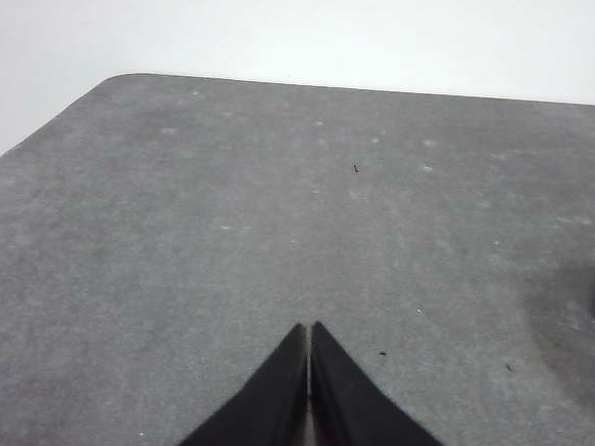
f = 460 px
Seen from the camera, of the spot at (x=529, y=252) and the spot at (x=398, y=409) the further one is the spot at (x=529, y=252).
For the spot at (x=513, y=19) versus the spot at (x=209, y=286), closer to the camera is the spot at (x=209, y=286).
From the lens, the spot at (x=4, y=406) is about 9.2 inches away.
The spot at (x=449, y=117) has a depth from the camera of 24.8 inches.
The camera's distance to the spot at (x=582, y=238) comes out to 15.3 inches.
